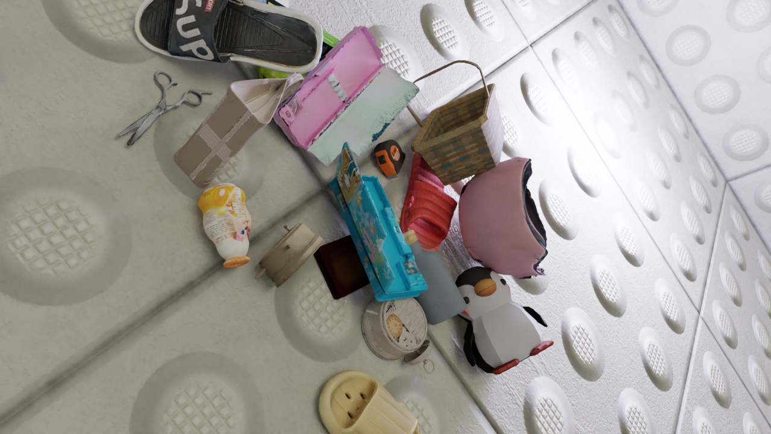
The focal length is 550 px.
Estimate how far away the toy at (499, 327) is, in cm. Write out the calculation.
Edges: (466, 269), (516, 365)
True size ≈ 19.6 cm
Apparent size = √((516 − 466)² + (365 − 269)²) = 108 px
Depth = focal length × true size / apparent size = 550 × 19.6 / 108 = 99.8 cm
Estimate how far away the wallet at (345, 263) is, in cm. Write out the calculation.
Edges: (330, 242), (352, 292)
True size ≈ 8.9 cm
Apparent size = √((352 − 330)² + (292 − 242)²) = 55 px
Depth = focal length × true size / apparent size = 550 × 8.9 / 55 = 89.0 cm
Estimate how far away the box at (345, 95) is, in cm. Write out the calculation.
Edges: (293, 144), (383, 54)
True size ≈ 21.4 cm
Apparent size = √((383 − 293)² + (144 − 54)²) = 127 px
Depth = focal length × true size / apparent size = 550 × 21.4 / 127 = 92.7 cm
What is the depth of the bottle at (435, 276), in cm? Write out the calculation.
Edges: (405, 232), (449, 318)
True size ≈ 16.6 cm
Apparent size = √((449 − 405)² + (318 − 232)²) = 97 px
Depth = focal length × true size / apparent size = 550 × 16.6 / 97 = 94.1 cm
